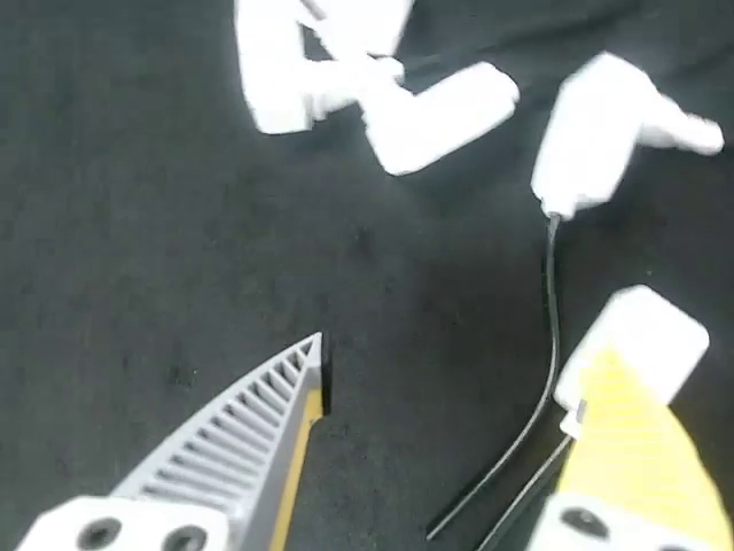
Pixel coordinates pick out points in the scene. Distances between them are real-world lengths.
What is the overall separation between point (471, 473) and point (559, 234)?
97 millimetres

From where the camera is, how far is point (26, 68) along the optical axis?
9.00 inches

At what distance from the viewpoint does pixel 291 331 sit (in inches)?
7.96

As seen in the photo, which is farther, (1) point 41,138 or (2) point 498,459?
(1) point 41,138

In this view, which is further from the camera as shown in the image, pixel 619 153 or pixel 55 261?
pixel 55 261

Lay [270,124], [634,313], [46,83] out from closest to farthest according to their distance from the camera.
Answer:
[634,313] → [270,124] → [46,83]

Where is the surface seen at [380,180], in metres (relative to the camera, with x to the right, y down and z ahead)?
(0.011, -0.036, 0.213)

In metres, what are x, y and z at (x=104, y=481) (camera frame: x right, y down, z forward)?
(-0.092, 0.078, 0.193)

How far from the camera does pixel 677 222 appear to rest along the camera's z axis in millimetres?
206

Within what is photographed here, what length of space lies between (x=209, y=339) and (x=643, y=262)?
0.17m

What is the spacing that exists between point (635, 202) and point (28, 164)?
24.9cm

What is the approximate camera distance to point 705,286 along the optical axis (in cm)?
20.1

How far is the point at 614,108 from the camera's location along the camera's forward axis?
188 mm

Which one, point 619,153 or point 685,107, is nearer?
point 619,153

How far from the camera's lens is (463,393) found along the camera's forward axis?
0.642 ft

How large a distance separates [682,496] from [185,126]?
0.686 feet

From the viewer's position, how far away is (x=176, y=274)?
0.682 feet

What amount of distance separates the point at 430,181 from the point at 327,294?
62 mm

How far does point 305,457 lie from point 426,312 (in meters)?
0.07

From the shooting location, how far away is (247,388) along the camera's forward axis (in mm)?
105

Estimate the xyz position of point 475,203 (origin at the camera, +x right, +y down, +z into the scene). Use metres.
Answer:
(0.049, -0.026, 0.210)

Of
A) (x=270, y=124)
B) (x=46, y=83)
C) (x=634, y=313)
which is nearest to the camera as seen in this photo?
(x=634, y=313)

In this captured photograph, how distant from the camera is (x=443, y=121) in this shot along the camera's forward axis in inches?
7.41
